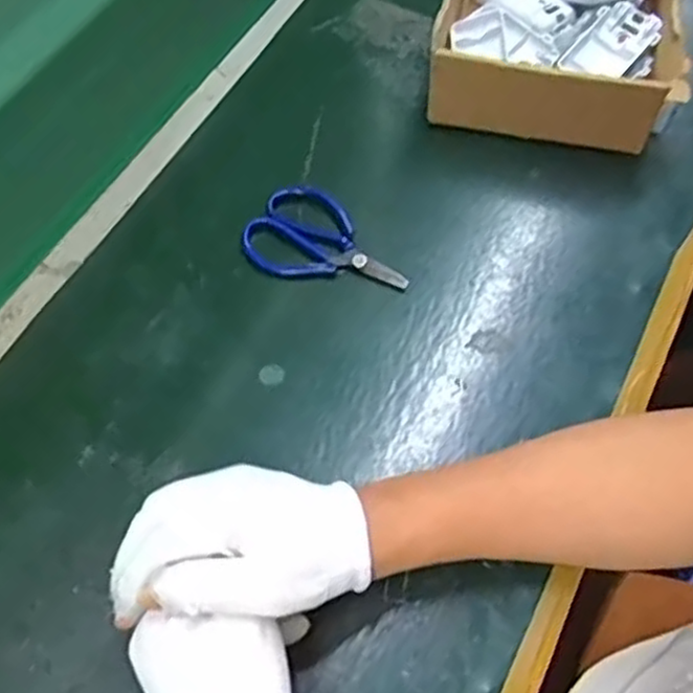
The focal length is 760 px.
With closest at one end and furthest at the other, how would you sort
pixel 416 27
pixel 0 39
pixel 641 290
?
pixel 641 290
pixel 416 27
pixel 0 39

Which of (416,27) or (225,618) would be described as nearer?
(225,618)

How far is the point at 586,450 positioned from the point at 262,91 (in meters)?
0.412

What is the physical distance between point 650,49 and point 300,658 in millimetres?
525

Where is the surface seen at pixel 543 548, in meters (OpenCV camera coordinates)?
(0.107, 0.109, 0.419)

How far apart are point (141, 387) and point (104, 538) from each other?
10.2cm

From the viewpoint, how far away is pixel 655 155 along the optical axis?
611 millimetres

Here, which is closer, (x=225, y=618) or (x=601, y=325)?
(x=225, y=618)

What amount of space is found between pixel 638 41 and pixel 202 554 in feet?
1.713

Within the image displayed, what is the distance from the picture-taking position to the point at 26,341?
1.715 ft

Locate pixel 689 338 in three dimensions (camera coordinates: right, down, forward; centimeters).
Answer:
(62.6, -1.5, 140.7)

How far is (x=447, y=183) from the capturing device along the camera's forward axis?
1.990ft

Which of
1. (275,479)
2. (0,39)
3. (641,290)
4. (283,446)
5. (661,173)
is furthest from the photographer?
(0,39)

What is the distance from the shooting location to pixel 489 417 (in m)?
0.492

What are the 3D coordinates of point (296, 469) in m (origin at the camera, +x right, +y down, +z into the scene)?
(-0.032, 0.078, 0.482)

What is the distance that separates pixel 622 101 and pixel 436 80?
138mm

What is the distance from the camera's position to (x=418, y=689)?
0.418 metres

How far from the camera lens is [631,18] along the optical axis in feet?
2.039

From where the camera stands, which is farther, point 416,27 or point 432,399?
point 416,27

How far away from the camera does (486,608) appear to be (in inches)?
17.23

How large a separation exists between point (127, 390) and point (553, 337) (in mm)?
292

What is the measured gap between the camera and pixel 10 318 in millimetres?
550

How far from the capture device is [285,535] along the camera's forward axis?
1.273 feet
